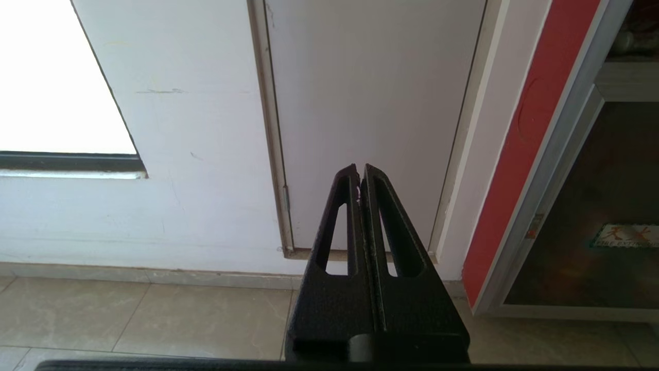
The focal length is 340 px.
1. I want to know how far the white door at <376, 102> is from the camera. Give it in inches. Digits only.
35.6
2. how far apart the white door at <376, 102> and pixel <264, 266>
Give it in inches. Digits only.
31.2
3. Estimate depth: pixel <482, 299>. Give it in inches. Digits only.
40.8
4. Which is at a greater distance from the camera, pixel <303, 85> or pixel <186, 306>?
pixel <186, 306>
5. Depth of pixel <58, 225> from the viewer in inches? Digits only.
51.4
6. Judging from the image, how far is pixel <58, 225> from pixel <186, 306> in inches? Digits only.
23.4
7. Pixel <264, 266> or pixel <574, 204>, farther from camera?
pixel <264, 266>
